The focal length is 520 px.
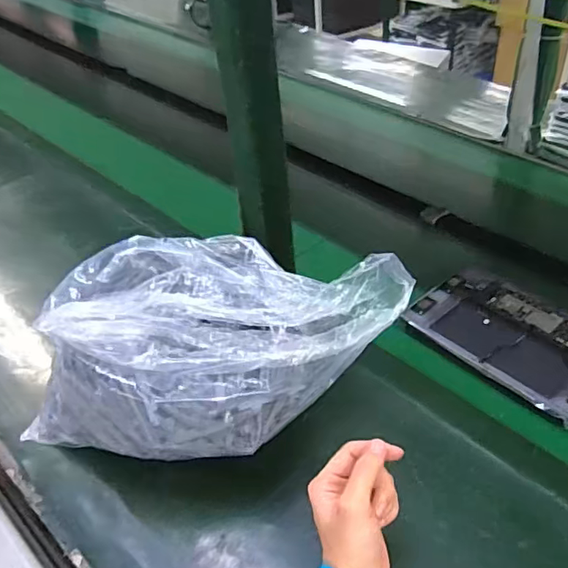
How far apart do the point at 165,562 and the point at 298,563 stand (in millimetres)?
124

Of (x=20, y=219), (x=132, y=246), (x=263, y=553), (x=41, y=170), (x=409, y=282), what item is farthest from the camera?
(x=41, y=170)

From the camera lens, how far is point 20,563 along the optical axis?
0.544 metres

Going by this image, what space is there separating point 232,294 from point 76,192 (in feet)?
1.998

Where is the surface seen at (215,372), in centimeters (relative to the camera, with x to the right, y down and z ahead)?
(-5.8, 8.4, 49.2)

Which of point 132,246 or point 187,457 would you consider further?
point 132,246

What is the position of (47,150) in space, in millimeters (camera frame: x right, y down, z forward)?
(-456, -256, 1192)

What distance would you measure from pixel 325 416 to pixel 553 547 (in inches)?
10.75

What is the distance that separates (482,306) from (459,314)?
0.124 ft

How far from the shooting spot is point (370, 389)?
0.597 metres

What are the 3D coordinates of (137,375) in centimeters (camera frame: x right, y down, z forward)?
(-12.8, 8.8, 50.2)

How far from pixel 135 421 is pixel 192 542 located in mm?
132

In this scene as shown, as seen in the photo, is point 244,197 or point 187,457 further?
point 244,197

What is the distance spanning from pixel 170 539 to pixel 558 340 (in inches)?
19.53

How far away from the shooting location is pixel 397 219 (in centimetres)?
102.5

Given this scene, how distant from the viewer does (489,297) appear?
0.678 m

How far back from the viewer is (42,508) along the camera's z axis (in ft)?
1.781

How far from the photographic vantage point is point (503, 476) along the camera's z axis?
0.485 meters

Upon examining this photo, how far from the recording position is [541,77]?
937 mm

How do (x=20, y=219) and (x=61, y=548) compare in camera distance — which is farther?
(x=20, y=219)

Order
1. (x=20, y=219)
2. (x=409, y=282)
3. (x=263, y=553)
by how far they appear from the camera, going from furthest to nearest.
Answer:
(x=20, y=219), (x=409, y=282), (x=263, y=553)

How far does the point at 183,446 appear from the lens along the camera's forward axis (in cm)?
48.9

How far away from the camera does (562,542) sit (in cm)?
42.7
